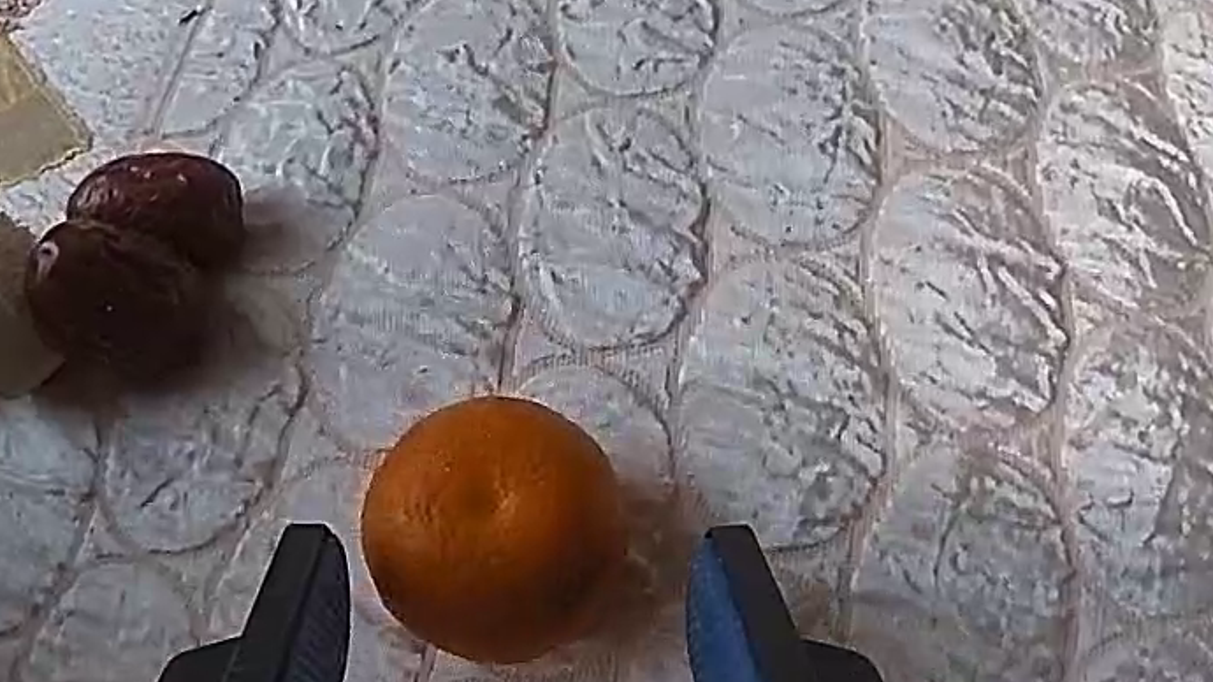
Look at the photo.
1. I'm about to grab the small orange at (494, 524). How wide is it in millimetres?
30 mm
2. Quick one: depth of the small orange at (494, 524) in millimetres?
121 mm
